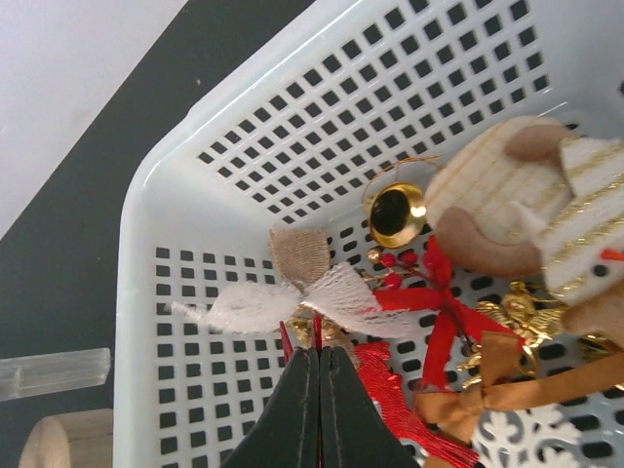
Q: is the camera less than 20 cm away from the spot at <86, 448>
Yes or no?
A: No.
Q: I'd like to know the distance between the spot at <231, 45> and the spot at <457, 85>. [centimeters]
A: ~27.9 cm.
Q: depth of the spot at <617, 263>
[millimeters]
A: ~141 mm.
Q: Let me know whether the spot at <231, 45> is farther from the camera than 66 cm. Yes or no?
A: No.
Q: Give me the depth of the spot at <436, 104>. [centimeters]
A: ~18.8 cm.
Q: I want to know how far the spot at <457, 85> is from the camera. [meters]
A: ~0.179 m.
